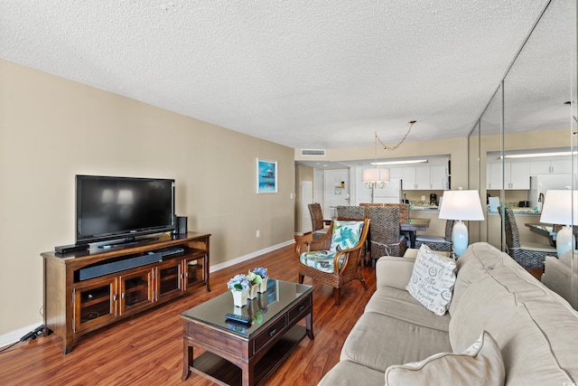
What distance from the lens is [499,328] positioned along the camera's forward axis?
3.18 feet

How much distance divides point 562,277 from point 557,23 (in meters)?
1.43

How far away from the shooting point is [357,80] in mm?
2445

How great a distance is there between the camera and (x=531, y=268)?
167 centimetres

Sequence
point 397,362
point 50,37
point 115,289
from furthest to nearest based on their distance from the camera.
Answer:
point 115,289
point 50,37
point 397,362

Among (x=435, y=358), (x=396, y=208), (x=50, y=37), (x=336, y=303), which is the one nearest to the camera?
(x=435, y=358)

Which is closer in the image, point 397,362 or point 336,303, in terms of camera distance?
point 397,362

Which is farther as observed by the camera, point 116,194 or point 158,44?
point 116,194

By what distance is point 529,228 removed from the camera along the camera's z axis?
181cm

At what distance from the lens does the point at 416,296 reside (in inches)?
74.2

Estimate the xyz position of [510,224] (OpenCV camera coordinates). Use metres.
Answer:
(1.88, 0.27, 2.20)

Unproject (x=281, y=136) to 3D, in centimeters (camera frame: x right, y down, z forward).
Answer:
(-14, -104, 474)

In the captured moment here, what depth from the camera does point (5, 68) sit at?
2088 millimetres

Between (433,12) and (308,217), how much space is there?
21.1ft

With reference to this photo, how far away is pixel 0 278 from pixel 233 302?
1.91 m

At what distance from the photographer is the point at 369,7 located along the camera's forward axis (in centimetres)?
151

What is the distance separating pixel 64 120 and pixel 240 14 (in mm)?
2033

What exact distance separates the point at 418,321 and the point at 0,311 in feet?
10.3

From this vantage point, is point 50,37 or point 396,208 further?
point 396,208

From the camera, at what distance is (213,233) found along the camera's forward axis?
4.00m

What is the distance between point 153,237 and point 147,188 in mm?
543

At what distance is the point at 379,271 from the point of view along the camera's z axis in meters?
2.27

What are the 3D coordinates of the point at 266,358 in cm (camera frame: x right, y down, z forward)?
(-16, 116, 182)
